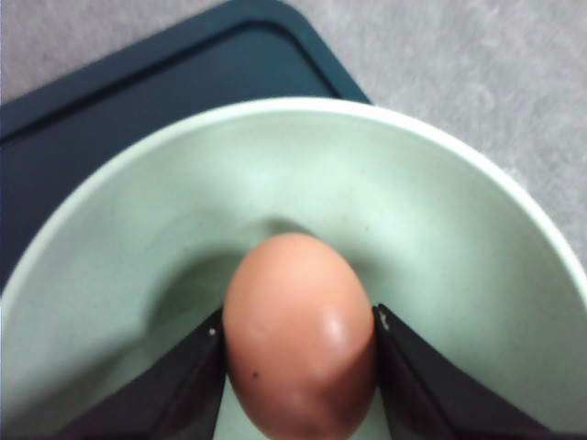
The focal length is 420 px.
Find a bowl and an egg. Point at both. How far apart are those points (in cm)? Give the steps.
Bowl: at (447, 245), depth ≈ 12.6 cm
Egg: at (298, 321), depth ≈ 9.7 cm
Difference in the image plane ≈ 4.7 cm
Depth difference = 12.6 - 9.7 = 2.9 cm
Total distance = √(difference in the image plane² + depth difference²) = √(4.7² + 2.9²) = 5.5 cm
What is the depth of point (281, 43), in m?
0.18
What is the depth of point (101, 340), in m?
0.11
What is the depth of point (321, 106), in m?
0.11
